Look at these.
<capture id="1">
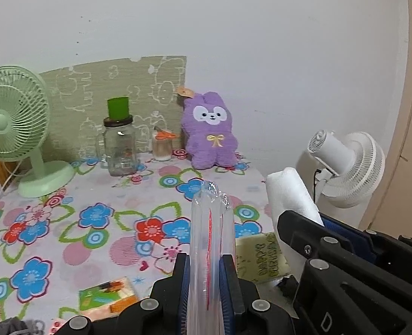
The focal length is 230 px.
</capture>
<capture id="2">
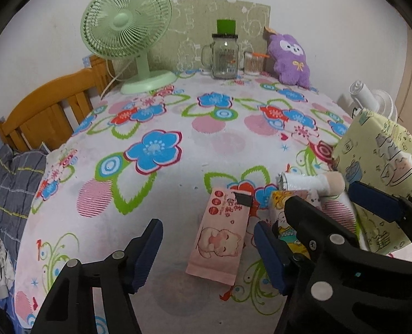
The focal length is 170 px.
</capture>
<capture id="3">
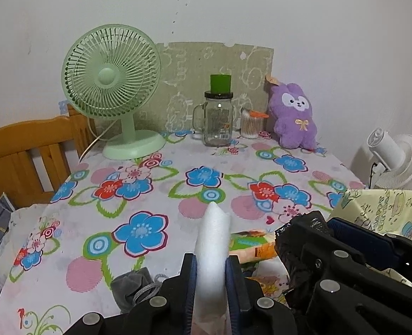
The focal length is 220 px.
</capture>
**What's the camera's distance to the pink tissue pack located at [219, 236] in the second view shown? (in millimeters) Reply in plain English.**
It's roughly 130 mm from the lens.

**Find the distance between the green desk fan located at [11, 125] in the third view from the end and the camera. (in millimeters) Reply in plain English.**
Roughly 331 mm from the viewpoint.

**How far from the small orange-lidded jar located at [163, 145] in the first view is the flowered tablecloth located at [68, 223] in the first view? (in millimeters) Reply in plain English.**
About 315 mm, straight-line.

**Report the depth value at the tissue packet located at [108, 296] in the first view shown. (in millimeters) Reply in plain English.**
217 mm, roughly.

